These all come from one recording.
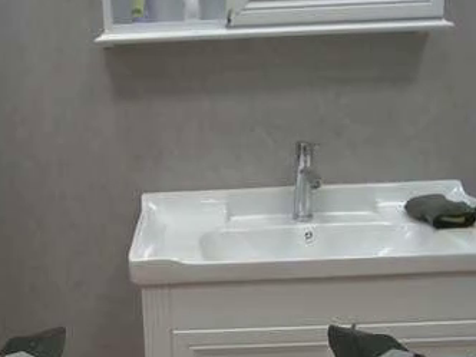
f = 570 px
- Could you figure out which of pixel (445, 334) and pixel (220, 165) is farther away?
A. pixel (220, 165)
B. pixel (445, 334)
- A
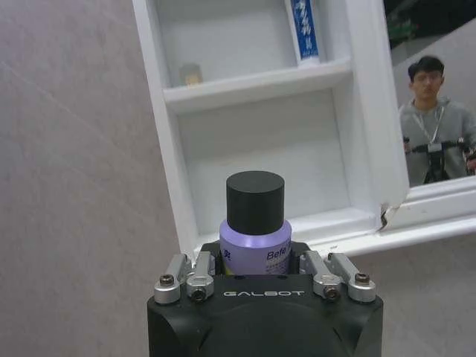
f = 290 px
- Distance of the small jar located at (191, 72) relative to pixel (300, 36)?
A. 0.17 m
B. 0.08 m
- A
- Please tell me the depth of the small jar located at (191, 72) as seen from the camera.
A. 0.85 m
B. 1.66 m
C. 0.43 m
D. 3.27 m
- C
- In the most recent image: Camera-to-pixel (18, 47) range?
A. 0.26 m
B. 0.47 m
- B
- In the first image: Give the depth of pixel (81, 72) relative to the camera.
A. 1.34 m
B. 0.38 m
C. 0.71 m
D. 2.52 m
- A
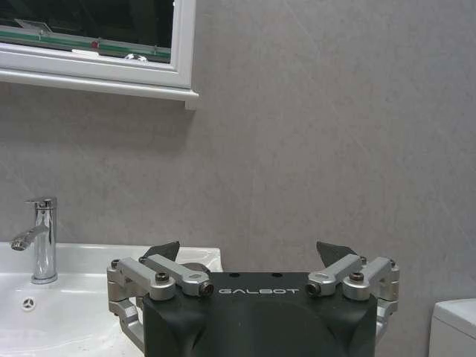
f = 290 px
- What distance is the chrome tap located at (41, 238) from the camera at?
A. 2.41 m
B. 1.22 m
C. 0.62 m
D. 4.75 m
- C
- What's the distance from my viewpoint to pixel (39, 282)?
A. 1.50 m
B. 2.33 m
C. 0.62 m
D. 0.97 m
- C
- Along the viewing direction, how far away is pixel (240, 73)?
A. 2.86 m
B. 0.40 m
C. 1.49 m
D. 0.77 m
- D
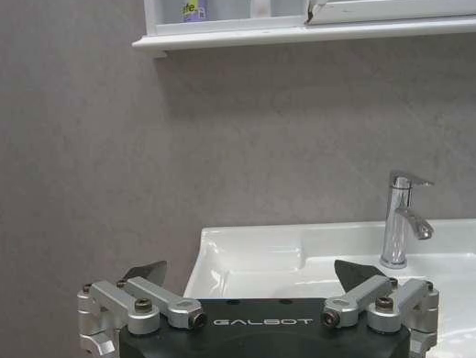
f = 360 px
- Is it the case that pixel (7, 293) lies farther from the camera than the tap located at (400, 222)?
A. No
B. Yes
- B
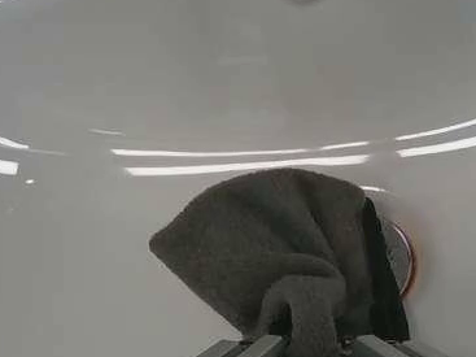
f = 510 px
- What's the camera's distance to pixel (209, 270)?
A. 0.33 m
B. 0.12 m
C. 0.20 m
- C
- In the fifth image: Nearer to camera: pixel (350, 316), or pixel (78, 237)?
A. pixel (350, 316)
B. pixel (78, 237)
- A
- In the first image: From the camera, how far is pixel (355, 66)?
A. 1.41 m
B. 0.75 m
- A
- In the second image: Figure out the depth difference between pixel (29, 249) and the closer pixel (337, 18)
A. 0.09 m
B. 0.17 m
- A
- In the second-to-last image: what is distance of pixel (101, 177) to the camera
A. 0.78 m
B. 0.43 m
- A
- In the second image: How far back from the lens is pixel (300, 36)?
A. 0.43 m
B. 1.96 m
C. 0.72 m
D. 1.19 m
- A
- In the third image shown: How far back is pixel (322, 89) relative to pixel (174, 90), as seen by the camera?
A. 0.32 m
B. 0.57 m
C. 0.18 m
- C
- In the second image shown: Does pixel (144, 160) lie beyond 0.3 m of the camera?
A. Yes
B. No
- A
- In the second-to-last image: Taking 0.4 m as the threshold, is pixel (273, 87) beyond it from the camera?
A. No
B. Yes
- B
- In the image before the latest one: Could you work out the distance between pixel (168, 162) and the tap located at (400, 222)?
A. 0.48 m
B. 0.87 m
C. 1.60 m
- A
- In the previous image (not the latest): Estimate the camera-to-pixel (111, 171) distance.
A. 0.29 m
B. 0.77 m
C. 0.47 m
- B
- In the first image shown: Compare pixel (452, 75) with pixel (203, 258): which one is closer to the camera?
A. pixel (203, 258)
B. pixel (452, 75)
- A
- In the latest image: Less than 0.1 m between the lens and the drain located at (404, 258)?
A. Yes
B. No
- B
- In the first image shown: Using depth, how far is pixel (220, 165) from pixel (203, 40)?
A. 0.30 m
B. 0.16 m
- A
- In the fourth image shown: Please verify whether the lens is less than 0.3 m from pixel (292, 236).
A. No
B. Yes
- A
